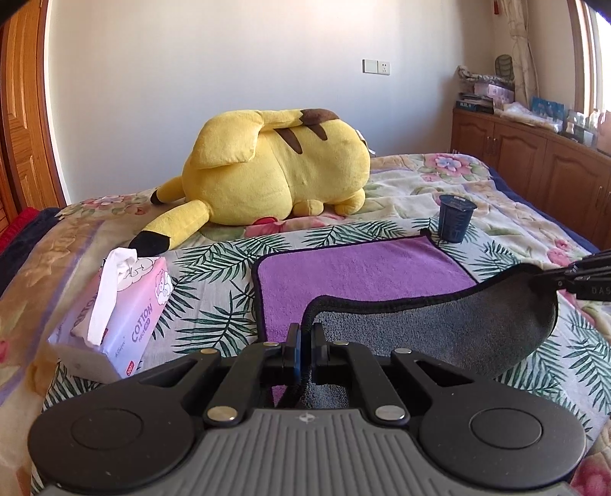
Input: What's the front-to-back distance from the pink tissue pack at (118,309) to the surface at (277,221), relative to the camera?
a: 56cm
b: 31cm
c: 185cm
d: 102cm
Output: b
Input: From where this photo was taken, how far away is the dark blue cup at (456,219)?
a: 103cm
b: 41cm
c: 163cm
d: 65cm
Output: b
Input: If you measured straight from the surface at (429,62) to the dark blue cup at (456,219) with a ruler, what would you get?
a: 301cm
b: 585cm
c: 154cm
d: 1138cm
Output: c
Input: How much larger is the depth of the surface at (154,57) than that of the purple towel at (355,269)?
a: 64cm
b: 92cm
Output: a
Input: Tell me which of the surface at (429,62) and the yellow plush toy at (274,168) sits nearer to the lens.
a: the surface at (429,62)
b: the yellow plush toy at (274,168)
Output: b
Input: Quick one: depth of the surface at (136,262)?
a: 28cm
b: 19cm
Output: a
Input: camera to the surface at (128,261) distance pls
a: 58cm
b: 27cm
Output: b
